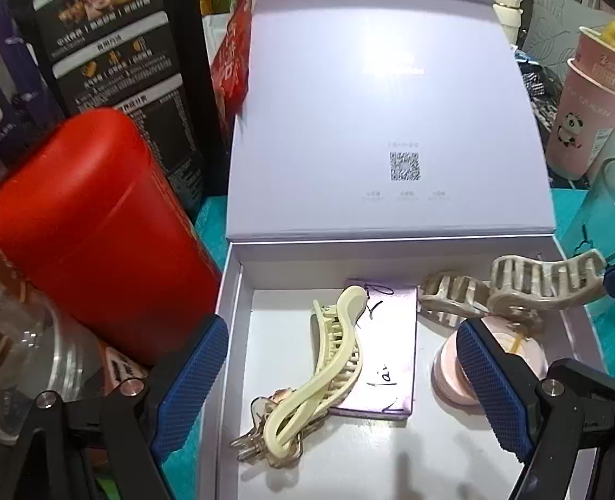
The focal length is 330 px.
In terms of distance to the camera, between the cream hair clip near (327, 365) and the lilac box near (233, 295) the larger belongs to the lilac box.
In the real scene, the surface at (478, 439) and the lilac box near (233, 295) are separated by 7.1 inches, point to point.
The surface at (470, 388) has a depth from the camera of 6.5 inches.
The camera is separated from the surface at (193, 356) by 3.6 inches.
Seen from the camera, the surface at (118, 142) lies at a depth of 5.1 inches.
